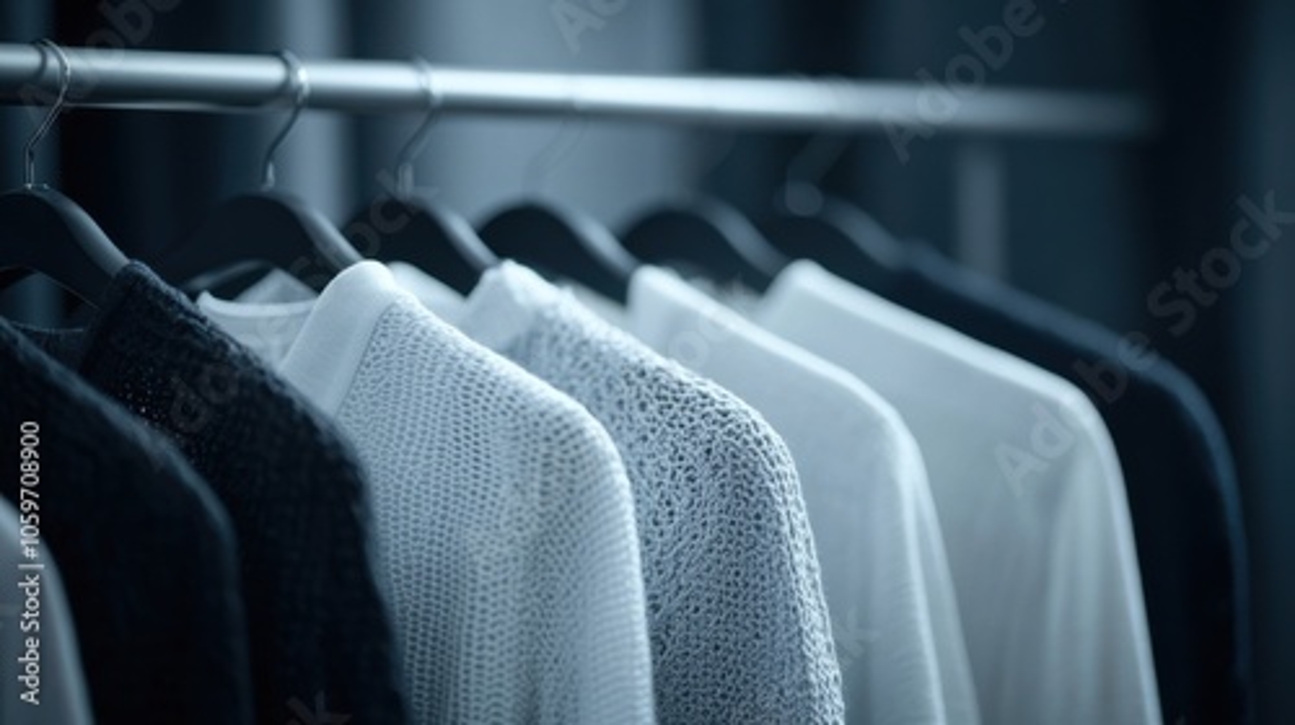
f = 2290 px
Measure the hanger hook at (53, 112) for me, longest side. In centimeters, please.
roughly 6.7 centimetres
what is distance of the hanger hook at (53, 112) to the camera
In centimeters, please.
roughly 108.5 centimetres
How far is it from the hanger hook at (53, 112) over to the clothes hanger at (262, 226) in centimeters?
roughly 11.8 centimetres
